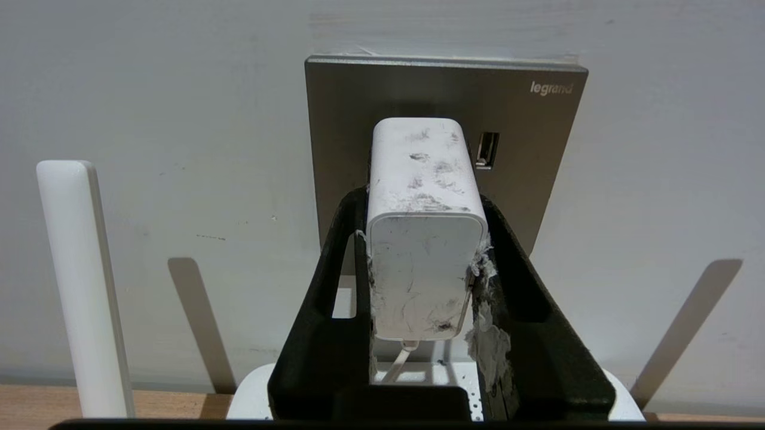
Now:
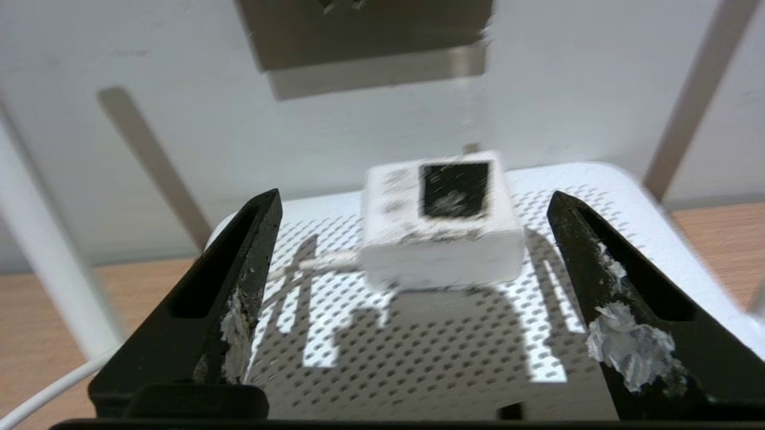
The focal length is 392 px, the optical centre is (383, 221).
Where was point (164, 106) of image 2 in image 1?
[225, 277]
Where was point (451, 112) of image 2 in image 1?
hidden
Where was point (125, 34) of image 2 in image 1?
[212, 224]
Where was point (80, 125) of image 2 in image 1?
[143, 279]
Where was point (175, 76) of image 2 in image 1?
[244, 258]
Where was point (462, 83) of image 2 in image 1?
hidden
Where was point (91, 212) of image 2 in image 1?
[122, 344]
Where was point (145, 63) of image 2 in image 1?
[222, 245]
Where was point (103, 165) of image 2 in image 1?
[150, 311]
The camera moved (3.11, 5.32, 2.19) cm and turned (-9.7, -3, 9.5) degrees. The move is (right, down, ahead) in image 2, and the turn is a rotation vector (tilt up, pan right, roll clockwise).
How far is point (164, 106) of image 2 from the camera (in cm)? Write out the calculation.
In image 1: (225, 277)
Lens distortion: small
Without the rotation = (225, 277) rotated by (9.7, 3, -9.5) degrees = (256, 233)
Disparity in y = 233 - 106 = 127 px
Pixels from centre = 233 - 221 = 12 px
Depth = (focal length · move down - pixels from centre · move ahead) / disparity = (392 · 5.32 - 12 · 2.19) / 127 = (2085.44 - 26.28) / 127 = 2059.16 / 127 = 16.2 cm
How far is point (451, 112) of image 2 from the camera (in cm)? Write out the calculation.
In image 1: hidden, so can't triangulate
Estimated depth ≈ 17.5 cm
